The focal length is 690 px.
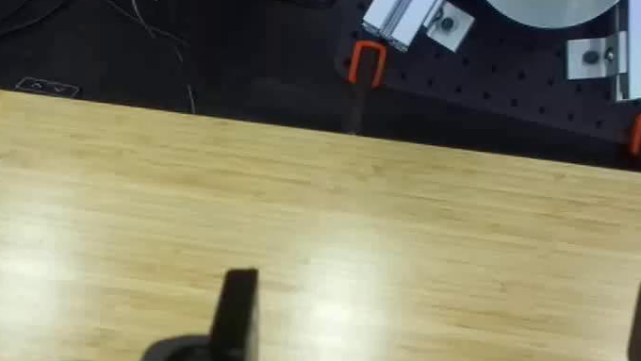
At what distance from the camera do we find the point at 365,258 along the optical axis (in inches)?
22.35

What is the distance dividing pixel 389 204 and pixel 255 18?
0.224 metres

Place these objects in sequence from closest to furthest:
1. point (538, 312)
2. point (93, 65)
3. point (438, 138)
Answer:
1. point (538, 312)
2. point (438, 138)
3. point (93, 65)

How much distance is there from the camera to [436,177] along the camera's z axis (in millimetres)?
561

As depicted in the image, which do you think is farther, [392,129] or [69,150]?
[392,129]

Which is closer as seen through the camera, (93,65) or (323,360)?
(323,360)

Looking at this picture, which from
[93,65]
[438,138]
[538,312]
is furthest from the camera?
[93,65]

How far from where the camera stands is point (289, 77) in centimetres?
64.7

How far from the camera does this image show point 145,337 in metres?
0.587

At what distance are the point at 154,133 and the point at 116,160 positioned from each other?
0.131 feet

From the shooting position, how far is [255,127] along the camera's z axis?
573 mm

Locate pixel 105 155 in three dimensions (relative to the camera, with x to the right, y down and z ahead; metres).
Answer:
(-0.181, -0.021, 0.584)

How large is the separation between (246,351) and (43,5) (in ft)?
4.956

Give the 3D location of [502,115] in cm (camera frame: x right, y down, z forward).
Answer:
(16.4, -5.8, 62.5)

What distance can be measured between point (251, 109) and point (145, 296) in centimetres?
19.6

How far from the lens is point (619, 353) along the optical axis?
0.554 m

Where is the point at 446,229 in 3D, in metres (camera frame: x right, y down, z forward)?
(0.103, 0.040, 0.561)

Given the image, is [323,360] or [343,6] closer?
[323,360]

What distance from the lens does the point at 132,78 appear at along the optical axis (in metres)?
1.421

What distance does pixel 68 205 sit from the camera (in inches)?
23.19

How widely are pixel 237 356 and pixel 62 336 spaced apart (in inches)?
20.80

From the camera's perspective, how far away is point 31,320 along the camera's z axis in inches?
23.45

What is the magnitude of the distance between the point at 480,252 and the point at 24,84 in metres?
1.224
